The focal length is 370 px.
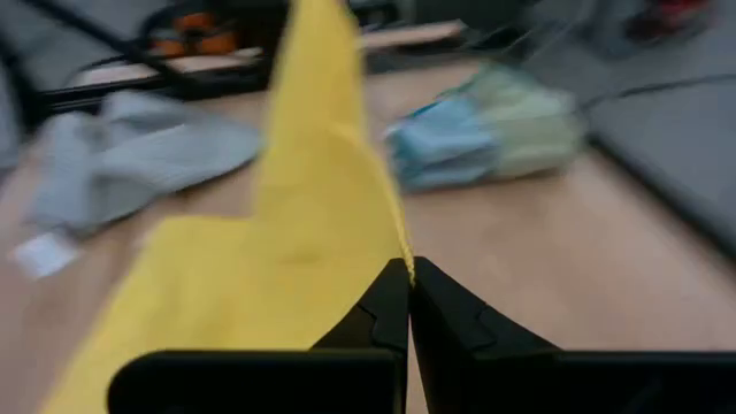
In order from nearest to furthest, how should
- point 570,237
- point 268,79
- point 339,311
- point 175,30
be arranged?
point 339,311, point 570,237, point 268,79, point 175,30

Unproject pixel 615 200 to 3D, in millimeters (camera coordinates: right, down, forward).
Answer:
(268, -9, 402)

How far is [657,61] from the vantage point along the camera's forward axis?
2554 millimetres

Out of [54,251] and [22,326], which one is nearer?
[22,326]

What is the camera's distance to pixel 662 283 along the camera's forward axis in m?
0.327

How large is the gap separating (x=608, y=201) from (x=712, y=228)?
8.8 centimetres

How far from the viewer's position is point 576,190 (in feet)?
1.363

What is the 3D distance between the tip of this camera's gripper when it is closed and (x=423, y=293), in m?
0.027

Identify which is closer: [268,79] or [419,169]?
[419,169]

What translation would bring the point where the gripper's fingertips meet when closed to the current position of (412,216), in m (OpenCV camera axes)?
(0.035, -0.010, 0.286)

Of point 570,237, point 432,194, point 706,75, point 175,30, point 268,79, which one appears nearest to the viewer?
point 570,237

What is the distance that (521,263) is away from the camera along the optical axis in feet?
1.138

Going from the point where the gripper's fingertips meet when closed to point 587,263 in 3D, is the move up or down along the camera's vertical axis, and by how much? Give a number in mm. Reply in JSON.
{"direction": "down", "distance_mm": 33}

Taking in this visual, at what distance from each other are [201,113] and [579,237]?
1.615 feet

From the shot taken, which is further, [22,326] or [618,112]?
[618,112]

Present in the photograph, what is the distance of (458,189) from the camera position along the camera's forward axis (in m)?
0.424

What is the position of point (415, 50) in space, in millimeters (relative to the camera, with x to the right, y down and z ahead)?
(84, -289, 673)

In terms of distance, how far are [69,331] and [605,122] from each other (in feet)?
7.945

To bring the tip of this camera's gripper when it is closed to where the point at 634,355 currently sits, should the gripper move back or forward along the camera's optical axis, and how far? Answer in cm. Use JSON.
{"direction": "back", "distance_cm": 7.4}

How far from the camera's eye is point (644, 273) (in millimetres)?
335

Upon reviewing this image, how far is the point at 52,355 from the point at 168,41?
218.6 centimetres

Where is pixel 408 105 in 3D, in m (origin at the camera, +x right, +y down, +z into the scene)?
(0.059, -0.156, 0.557)

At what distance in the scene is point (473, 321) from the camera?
6.7 cm

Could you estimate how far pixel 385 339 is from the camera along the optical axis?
6.1 centimetres

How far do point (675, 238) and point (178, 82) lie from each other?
26.49 inches

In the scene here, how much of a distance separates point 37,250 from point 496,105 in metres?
0.534

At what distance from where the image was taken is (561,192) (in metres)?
0.413
